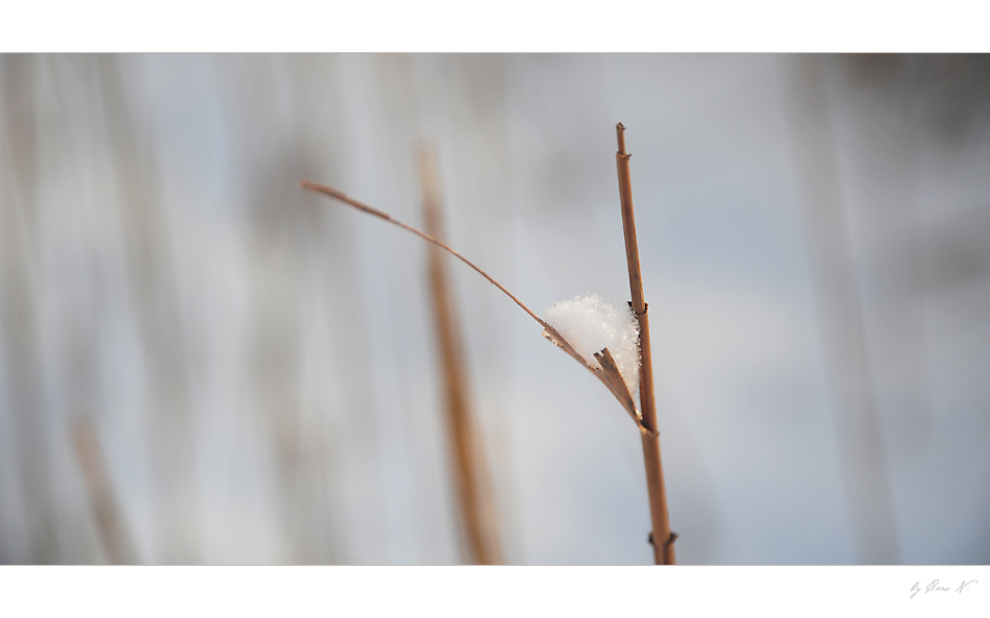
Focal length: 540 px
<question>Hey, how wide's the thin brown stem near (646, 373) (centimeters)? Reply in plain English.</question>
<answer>That'd be about 0.3 cm.</answer>
